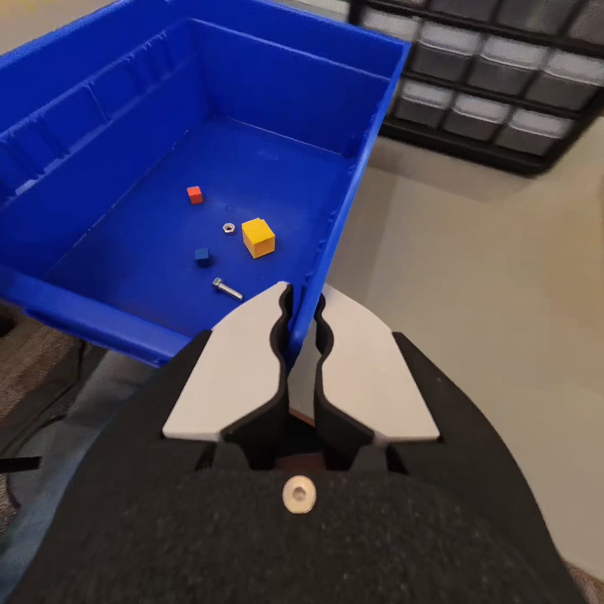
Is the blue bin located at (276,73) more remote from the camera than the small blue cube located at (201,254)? yep
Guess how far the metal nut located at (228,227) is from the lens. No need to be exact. Its depth is about 24 centimetres.
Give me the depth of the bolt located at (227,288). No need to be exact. Depth: 21 centimetres.
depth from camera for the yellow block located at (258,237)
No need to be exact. Close to 22 centimetres.
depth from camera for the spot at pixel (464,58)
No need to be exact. Looks like 27 centimetres.
